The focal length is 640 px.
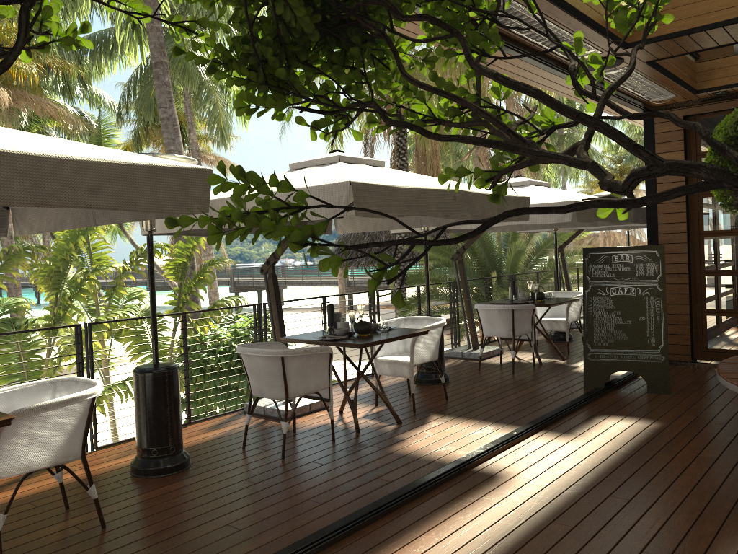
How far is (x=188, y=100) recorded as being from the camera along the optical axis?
80.4 ft

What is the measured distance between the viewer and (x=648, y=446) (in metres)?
4.47

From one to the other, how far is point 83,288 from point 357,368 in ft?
18.1

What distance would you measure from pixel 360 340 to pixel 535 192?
3.22m

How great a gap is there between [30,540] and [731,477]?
399cm

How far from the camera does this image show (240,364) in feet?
37.8

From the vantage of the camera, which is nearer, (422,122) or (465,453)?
(422,122)

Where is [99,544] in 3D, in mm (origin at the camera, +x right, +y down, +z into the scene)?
(-1389, 1437, 3288)

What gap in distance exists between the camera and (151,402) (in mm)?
4298

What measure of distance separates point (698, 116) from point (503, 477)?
535 centimetres

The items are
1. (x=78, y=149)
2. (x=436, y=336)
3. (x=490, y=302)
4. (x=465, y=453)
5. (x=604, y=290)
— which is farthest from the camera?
(x=490, y=302)

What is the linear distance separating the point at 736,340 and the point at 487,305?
2.79m

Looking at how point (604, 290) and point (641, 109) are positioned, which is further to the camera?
point (641, 109)

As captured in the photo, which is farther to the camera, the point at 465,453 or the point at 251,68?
the point at 465,453

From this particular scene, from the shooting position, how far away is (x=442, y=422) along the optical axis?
5329 mm

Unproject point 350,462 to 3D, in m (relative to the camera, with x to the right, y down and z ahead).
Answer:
(-0.13, 1.36, 4.40)

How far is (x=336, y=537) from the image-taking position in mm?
3183

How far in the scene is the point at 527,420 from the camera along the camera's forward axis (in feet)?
17.3

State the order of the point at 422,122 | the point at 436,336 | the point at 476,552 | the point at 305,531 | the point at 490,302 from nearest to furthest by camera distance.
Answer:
the point at 422,122, the point at 476,552, the point at 305,531, the point at 436,336, the point at 490,302

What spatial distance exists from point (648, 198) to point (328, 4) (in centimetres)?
66

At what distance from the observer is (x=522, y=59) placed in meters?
5.13

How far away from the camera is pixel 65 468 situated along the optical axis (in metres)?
3.34

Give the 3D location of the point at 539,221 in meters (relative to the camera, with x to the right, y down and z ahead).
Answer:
(1.77, -0.45, 6.64)
